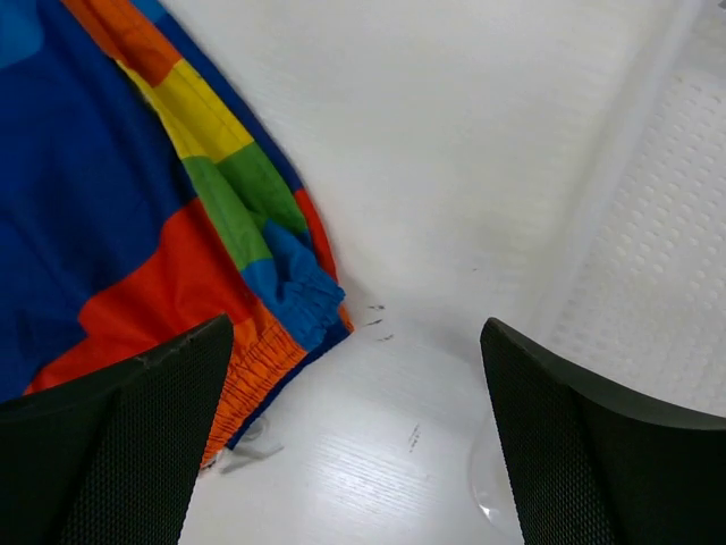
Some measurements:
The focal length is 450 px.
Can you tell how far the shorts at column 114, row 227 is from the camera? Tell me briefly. Roughly 25.8cm.
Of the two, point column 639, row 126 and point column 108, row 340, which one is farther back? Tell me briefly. Point column 639, row 126 is further.
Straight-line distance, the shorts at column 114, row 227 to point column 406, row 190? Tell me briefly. Around 18.3cm.
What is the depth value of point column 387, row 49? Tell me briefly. About 29.6cm from the camera.
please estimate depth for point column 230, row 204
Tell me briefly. It's about 24.3cm away.
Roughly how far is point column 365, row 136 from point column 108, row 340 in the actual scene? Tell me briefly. roughly 20.3cm
